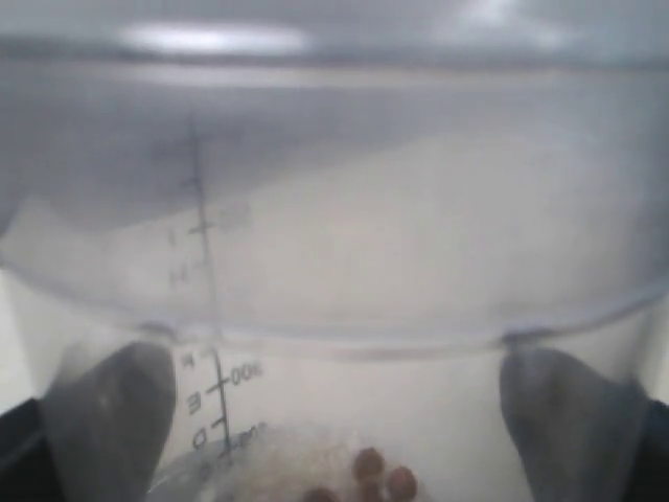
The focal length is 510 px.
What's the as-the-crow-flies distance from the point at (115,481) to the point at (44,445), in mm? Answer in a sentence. In the real scene, the point at (115,481) and the point at (44,445) are separated by 25 millimetres, point to point.
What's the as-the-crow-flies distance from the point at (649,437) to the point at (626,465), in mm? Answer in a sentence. In the real scene, the point at (649,437) and the point at (626,465) are separated by 5 millimetres, point to point.
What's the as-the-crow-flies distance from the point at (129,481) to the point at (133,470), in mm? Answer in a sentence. In the real scene, the point at (129,481) and the point at (133,470) are separated by 2 millimetres, point to point.
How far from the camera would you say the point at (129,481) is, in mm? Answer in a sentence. Relative to the camera, the point at (129,481) sits at a depth of 98 millimetres.
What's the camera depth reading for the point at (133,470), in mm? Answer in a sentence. The z-distance from the camera to the point at (133,470) is 99 millimetres.
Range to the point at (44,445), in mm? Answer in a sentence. The point at (44,445) appears at a camera distance of 73 millimetres.
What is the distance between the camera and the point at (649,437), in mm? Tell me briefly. The depth of the point at (649,437) is 72 millimetres.
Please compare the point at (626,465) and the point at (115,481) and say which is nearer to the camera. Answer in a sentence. Of the point at (115,481) and the point at (626,465), the one nearer the lens is the point at (626,465).
